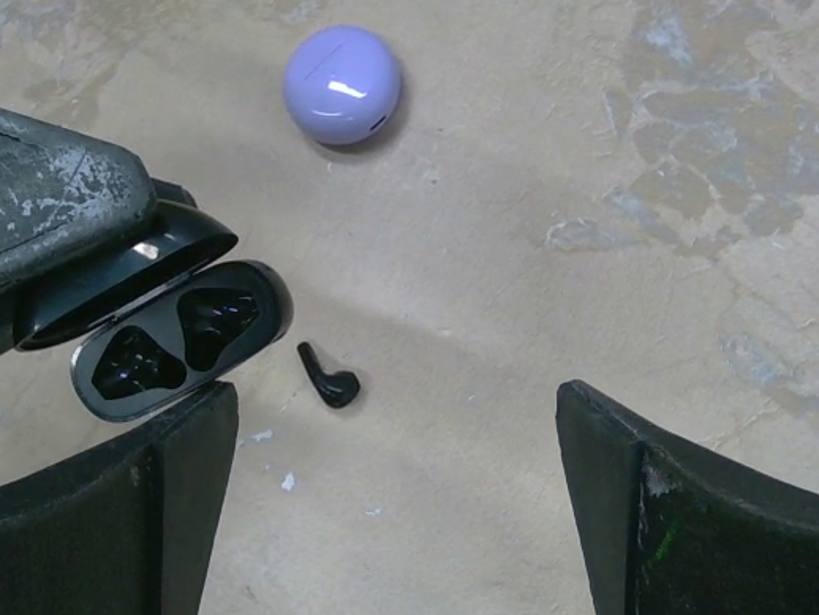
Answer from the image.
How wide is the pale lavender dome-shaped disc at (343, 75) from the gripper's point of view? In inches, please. 1.9 inches
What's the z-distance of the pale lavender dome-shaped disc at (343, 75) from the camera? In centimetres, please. 25.1 centimetres
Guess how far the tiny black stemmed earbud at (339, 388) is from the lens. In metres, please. 0.244 metres
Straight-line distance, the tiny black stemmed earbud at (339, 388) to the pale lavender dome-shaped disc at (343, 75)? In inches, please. 5.0 inches
